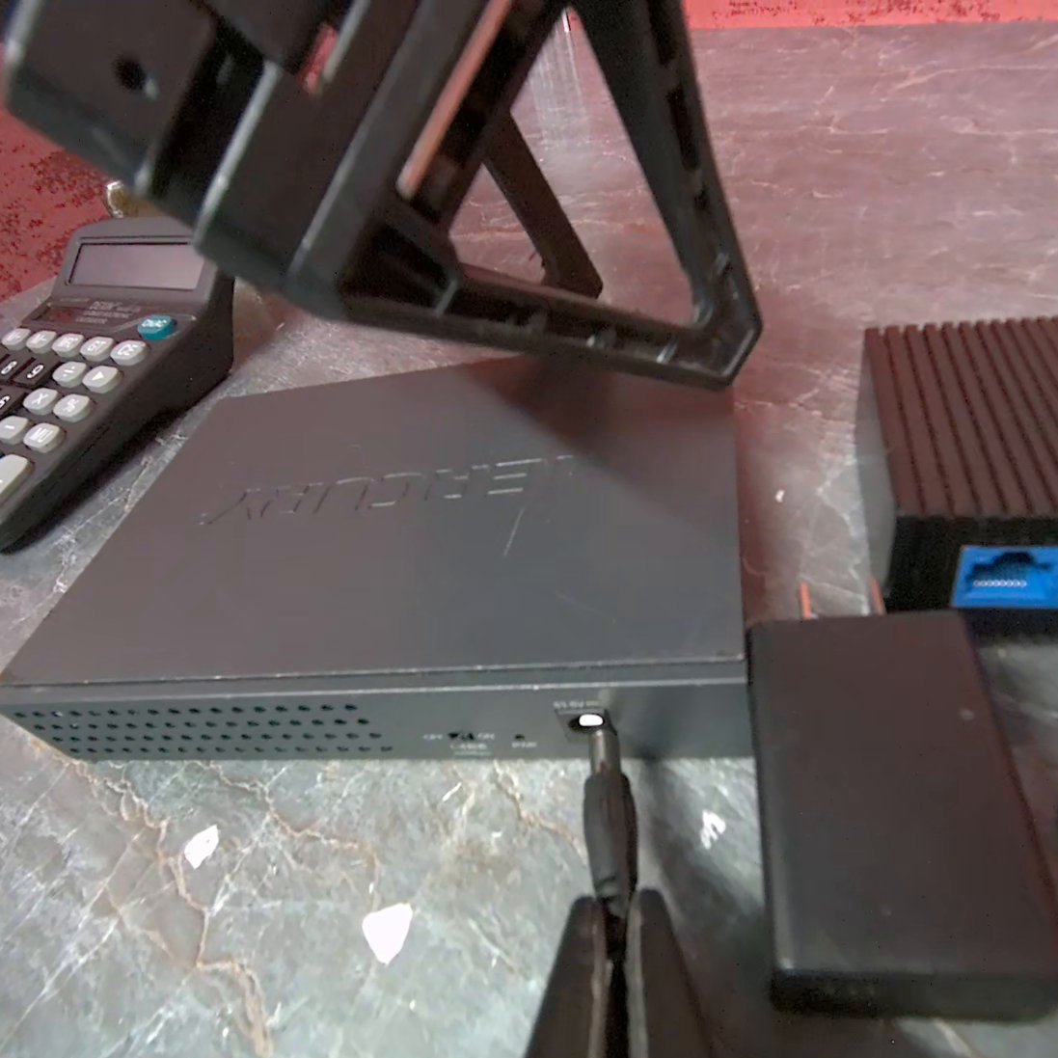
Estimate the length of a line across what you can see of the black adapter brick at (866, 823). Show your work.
Actual span ≈ 3.3 cm
Edge pixels: (761, 832), (1029, 810)
Span in the image = √((1029 − 761)² + (832 − 810)²) = 269 px
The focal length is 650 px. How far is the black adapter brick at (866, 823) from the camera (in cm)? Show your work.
Distance = focal length × actual span ÷ span in the image = 650 × 3.3 ÷ 269 = 8.0 cm
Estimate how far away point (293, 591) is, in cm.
13.7
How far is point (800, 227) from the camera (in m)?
0.25
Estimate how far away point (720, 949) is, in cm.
10.3
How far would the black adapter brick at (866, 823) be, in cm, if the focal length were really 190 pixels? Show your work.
Distance = focal length × actual span ÷ span in the image = 190 × 3.3 ÷ 269 = 2.3 cm
